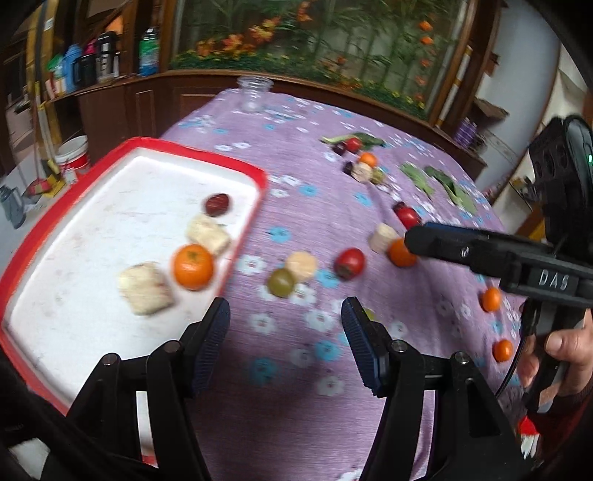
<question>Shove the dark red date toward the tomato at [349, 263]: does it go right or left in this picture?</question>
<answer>Right.</answer>
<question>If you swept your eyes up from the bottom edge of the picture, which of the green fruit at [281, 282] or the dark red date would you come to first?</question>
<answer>The green fruit.</answer>
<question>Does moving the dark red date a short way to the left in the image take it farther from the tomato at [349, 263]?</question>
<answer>Yes.</answer>
